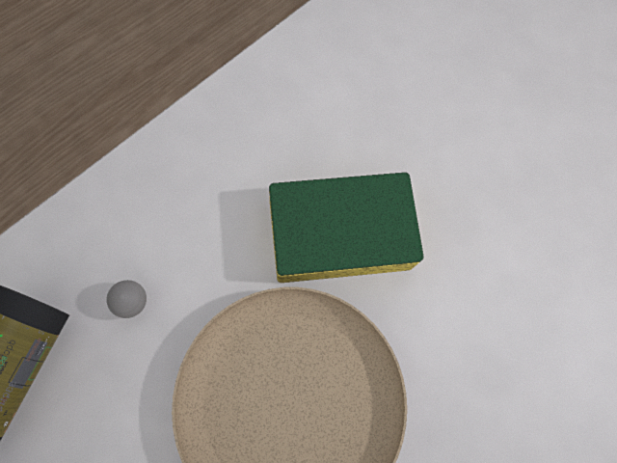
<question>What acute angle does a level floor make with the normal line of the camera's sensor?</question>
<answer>74°</answer>
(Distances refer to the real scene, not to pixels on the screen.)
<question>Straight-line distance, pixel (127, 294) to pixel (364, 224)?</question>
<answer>6.9 inches</answer>
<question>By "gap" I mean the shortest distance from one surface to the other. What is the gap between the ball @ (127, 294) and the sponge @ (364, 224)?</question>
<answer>3.8 inches</answer>
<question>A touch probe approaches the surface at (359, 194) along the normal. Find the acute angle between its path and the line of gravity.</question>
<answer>0°</answer>
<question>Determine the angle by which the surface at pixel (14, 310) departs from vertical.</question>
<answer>79°</answer>
